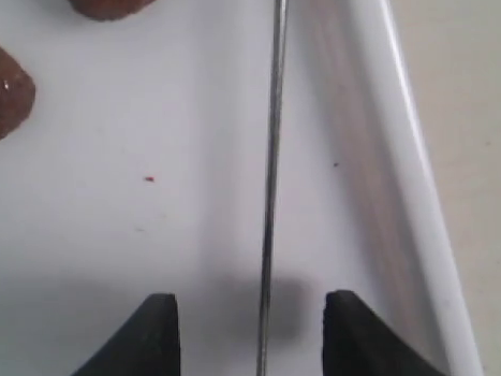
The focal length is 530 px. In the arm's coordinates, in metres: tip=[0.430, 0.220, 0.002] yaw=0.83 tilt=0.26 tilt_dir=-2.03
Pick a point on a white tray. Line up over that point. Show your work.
White tray: pixel (41, 234)
Where the gripper would land: (266, 296)
Offset right in the image ~ -0.063 m
Offset up in the image ~ 0.006 m
Image right, in the arm's axes = (cos(yaw), sin(yaw)) = (cos(0.83), sin(0.83)) = (0.675, 0.738)
Image up, in the arm's axes = (-sin(yaw), cos(yaw)) = (-0.738, 0.675)
Move = offset right * image right + offset up * image up = -0.063 * (0.675, 0.738) + 0.006 * (-0.738, 0.675) = (-0.047, -0.042) m
Goal = tip + move = (0.430, 0.220) + (-0.047, -0.042) = (0.383, 0.178) m
Distance to move = sqrt((-0.047)**2 + (-0.042)**2) = 0.063 m
Lined up already (within 0.02 m)? 0.063 >= 0.02, so no
